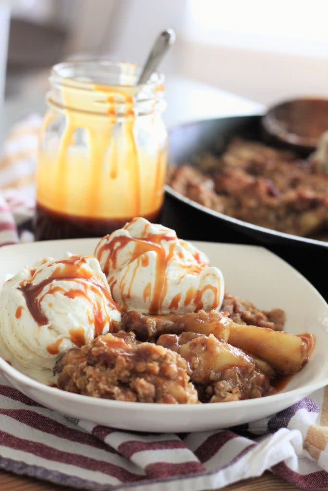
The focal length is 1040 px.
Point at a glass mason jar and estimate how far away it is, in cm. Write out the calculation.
Pixel: (99, 149)
Opposite edges: (81, 237), (117, 63)
Span in the image = √((117 - 81)² + (237 - 63)²) = 178 px
True span ≈ 11.1 cm
Depth = focal length · true span / span in the image = 1040 · 11.1 / 178 = 64.9 cm
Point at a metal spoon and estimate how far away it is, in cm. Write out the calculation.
Pixel: (157, 54)
Opposite edges: (139, 84), (171, 29)
Span in the image = √((171 - 139)² + (84 - 29)²) = 64 px
True span ≈ 4.0 cm
Depth = focal length · true span / span in the image = 1040 · 4.0 / 64 = 65.0 cm
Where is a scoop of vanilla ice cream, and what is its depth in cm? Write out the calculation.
Pixel: (158, 271)
Opposite edges: (97, 244), (222, 298)
Span in the image = √((222 - 97)² + (298 - 244)²) = 136 px
True span ≈ 7.2 cm
Depth = focal length · true span / span in the image = 1040 · 7.2 / 136 = 55.1 cm
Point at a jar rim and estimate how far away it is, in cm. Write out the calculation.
Pixel: (103, 64)
Opposite edges: (50, 70), (164, 77)
Span in the image = √((164 - 50)² + (77 - 70)²) = 114 px
True span ≈ 7.4 cm
Depth = focal length · true span / span in the image = 1040 · 7.4 / 114 = 67.5 cm
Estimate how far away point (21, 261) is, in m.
0.589
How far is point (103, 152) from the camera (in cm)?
64.3
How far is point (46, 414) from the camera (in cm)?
51.7
